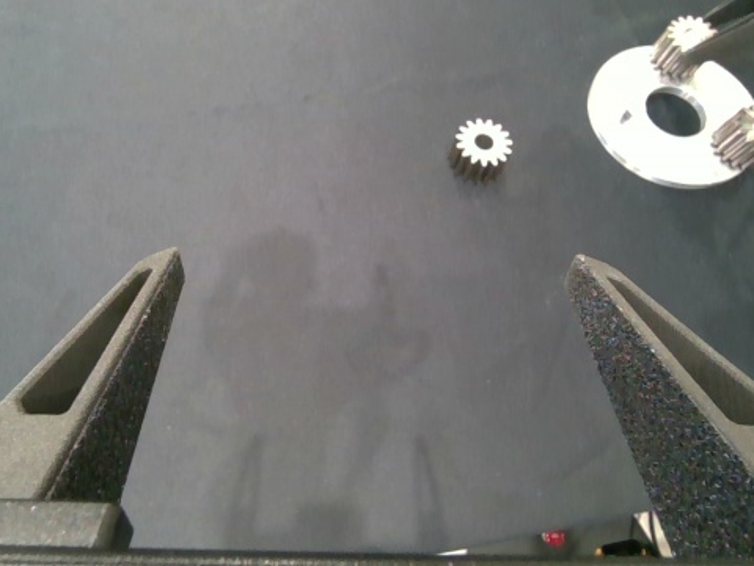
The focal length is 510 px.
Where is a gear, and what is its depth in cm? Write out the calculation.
Position in the image: (481, 148)
Edges: (467, 178), (494, 123)
Size in pixels = √((494 − 467)² + (178 − 123)²) = 61 px
Actual size ≈ 4.7 cm
Distance from the camera = focal length × actual size / size in pixels = 510 × 4.7 / 61 = 39.3 cm
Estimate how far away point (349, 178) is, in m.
0.40
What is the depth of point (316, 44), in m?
0.45
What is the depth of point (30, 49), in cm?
43.5
